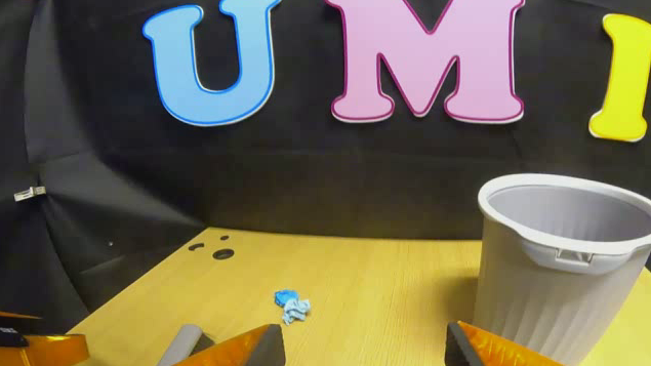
So how far away from us is the surface at (314, 211) in this picture? (in centimetres) Digits only.
Answer:
73.1
Let me know the depth of the bench @ (399, 292). (in centimetres) Digits only.
Answer:
54.4
Camera distance of the surface at (295, 322)? (in centimetres) Digits only.
Answer:
49.5
Checking: how far is the surface at (310, 9) from my camera right now? (in centimetres) Digits only.
Answer:
53.4
Using depth, how far is the bench @ (399, 292) from the surface at (344, 173)? (in centimetres) Digits only.
Answer:
28.6
what depth is the surface at (222, 158) at
(in centimetres) Digits only.
Answer:
72.1
closer to camera: the surface at (526, 120) or the surface at (344, 173)?
Answer:
surface at (526, 120)
How far are the surface at (303, 339) and the surface at (314, 211) from each other? (in centimetres) Digits only.
Answer:
34.3
